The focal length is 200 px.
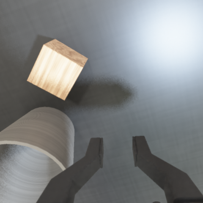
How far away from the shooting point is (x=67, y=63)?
18.3cm

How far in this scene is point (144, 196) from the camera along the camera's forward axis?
0.982 ft

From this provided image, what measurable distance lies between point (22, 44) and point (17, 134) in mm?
98

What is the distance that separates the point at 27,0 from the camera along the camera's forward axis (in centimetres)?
19.9

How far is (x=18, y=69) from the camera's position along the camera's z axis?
0.229 metres

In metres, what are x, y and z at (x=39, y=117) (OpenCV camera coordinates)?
(-0.062, 0.016, 0.212)

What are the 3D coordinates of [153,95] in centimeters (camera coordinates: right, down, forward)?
(6.0, -0.7, 23.1)

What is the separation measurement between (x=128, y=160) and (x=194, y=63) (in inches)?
5.88

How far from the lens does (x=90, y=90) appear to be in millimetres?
234

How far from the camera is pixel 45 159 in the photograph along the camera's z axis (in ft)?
0.838

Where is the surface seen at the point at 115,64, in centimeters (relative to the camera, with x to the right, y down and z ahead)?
(1.6, -4.0, 21.9)

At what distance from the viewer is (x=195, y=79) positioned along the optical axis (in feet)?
0.722

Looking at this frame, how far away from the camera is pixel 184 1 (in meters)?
0.189

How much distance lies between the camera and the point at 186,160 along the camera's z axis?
267 millimetres
